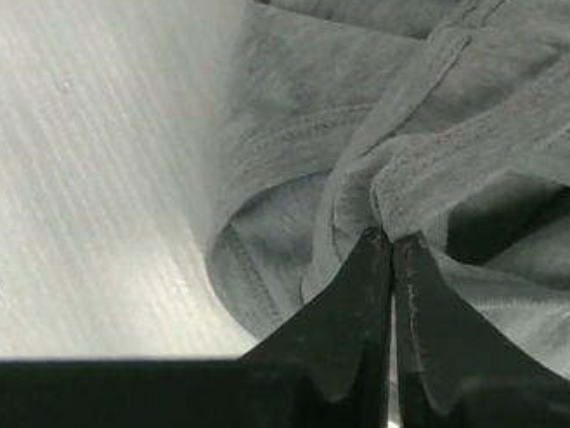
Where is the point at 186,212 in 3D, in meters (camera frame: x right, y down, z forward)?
(-0.029, -0.001, 0.209)

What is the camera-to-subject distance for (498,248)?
0.617 ft

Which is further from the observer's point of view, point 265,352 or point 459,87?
point 459,87

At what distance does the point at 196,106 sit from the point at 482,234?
0.296 ft

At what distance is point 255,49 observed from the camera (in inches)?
7.00

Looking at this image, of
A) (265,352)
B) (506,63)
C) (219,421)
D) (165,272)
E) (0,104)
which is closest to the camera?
(219,421)

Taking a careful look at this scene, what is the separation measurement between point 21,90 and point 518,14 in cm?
13.1

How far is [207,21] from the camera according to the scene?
195 millimetres

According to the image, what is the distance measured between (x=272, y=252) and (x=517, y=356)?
0.352ft

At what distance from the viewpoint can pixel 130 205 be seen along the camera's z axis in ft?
0.672

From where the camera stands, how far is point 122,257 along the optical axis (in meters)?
0.209

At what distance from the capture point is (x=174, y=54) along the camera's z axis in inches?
7.69

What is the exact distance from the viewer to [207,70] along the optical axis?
0.199m

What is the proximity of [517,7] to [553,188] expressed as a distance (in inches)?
2.28

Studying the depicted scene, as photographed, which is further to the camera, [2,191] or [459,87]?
[2,191]

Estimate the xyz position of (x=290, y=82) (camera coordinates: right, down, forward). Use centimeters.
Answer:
(0.1, -3.4, 17.3)

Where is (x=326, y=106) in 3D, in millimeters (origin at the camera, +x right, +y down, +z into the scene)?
(11, -27, 170)

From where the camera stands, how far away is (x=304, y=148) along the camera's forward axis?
0.167 metres

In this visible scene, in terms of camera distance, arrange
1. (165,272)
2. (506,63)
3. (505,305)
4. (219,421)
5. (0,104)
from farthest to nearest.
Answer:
1. (165,272)
2. (0,104)
3. (505,305)
4. (506,63)
5. (219,421)

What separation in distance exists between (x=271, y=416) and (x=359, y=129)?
0.420 feet

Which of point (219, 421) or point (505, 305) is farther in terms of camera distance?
point (505, 305)

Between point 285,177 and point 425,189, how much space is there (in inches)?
1.65

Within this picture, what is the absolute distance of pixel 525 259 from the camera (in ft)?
0.585
